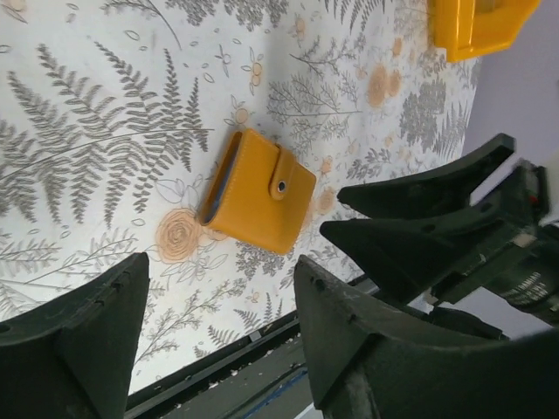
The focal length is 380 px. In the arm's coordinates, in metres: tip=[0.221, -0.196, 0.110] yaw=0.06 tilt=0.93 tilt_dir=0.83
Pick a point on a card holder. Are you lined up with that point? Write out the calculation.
Card holder: pixel (257, 201)
Where the gripper would land, going straight down: (102, 210)
Error right in the picture ≈ 0.116 m
Error up in the picture ≈ -0.010 m (as if seen from straight overhead; perspective puts the point's pixel above the landing spot)
Picture right, in the arm's axes = (cos(yaw), sin(yaw)) = (cos(0.06), sin(0.06)) = (0.998, 0.060)
Picture up, in the arm's axes = (-sin(yaw), cos(yaw)) = (-0.060, 0.998)
Move = error right × picture right + error up × picture up = 0.116 × (0.998, 0.060) + (-0.010) × (-0.060, 0.998) = (0.116, -0.003) m
Goal = tip + move = (0.221, -0.196) + (0.116, -0.003) = (0.337, -0.199) m
Distance to move = √(0.116² + (-0.003)²) = 0.116 m
Lined up (within 0.02 m)? 0.116 ≥ 0.02, so no
